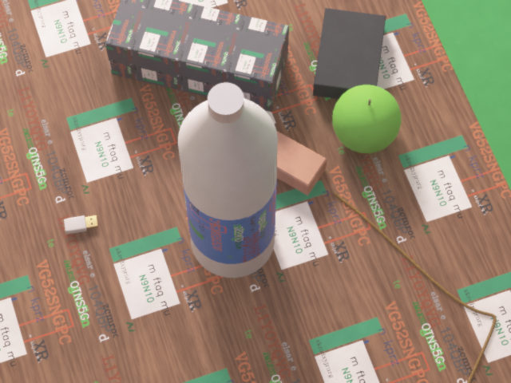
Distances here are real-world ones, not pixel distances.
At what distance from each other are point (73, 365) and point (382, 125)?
398 mm

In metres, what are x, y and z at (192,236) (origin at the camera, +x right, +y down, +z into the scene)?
(-0.062, 0.045, 1.303)

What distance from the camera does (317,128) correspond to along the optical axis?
55.70 inches

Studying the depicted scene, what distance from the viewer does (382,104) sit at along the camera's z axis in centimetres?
135.3

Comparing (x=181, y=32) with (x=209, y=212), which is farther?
(x=181, y=32)

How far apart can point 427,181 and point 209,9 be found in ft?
0.970

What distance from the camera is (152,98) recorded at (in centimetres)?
143.0

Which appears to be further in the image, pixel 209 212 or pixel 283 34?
pixel 283 34

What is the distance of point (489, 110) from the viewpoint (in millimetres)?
2296

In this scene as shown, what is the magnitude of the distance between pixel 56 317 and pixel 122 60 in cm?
28.5

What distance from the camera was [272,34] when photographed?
4.541ft

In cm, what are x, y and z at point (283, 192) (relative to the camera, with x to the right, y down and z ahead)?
(3.0, 0.1, 138.4)

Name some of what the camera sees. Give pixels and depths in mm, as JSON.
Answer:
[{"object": "USB stick", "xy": [80, 223], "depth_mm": 1362}, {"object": "box", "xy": [348, 52], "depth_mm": 1422}]

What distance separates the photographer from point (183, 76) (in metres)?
1.402

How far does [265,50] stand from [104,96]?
18.9 cm

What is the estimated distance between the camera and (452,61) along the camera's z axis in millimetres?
2336

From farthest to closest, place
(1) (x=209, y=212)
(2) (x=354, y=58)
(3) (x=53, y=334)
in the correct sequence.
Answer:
1. (2) (x=354, y=58)
2. (3) (x=53, y=334)
3. (1) (x=209, y=212)

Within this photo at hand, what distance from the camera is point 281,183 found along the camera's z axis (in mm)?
1389
